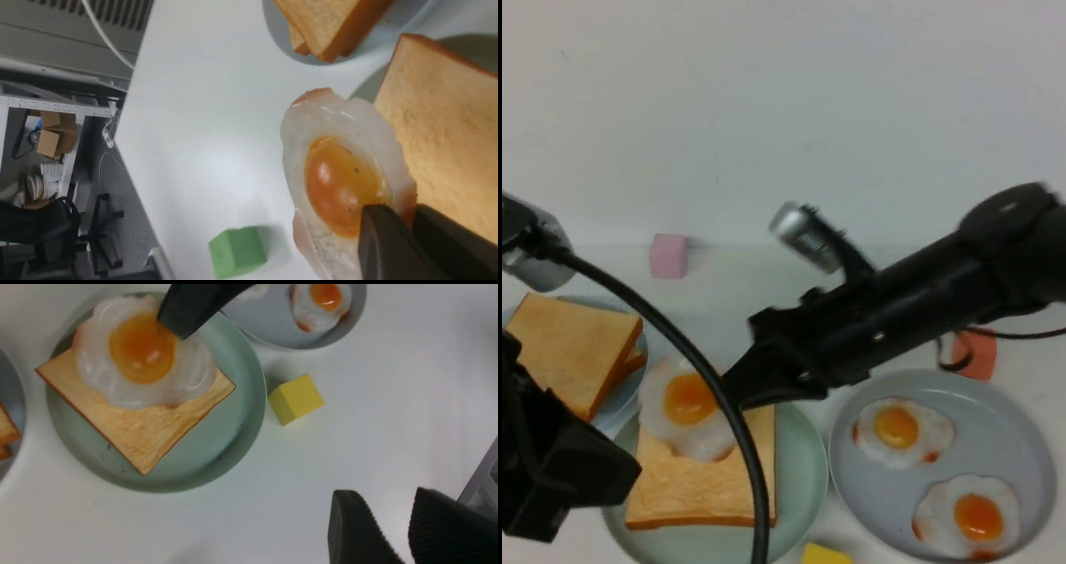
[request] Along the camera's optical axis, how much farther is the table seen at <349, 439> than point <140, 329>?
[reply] 0.150 metres.
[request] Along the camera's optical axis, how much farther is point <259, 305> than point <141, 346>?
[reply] 0.159 metres.
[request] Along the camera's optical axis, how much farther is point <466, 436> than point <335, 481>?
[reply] 0.060 metres.
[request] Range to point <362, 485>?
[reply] 0.364 metres.
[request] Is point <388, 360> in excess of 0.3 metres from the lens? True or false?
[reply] True.
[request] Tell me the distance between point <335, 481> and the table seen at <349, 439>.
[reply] 0.050 metres.
